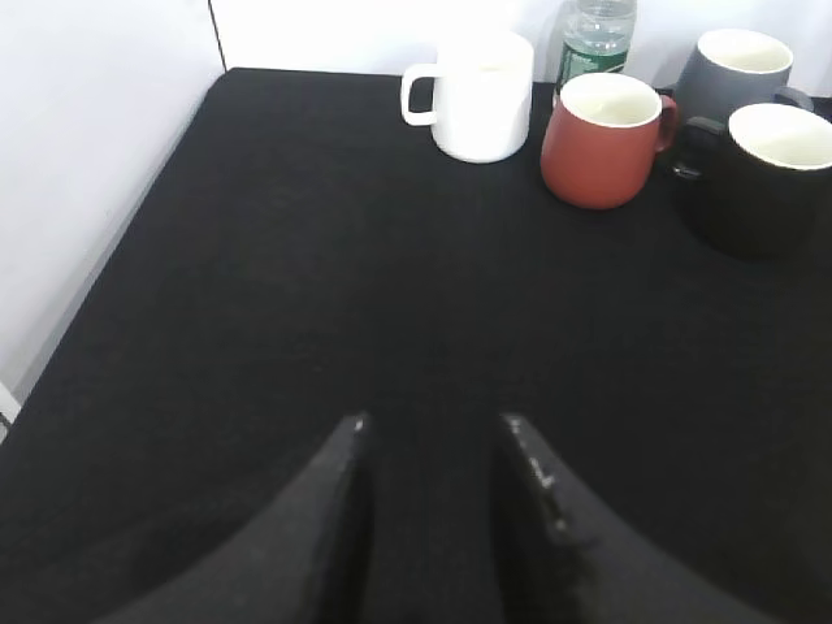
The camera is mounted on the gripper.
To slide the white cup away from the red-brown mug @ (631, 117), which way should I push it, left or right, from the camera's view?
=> Left.
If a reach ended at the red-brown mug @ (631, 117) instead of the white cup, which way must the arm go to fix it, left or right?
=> Left.
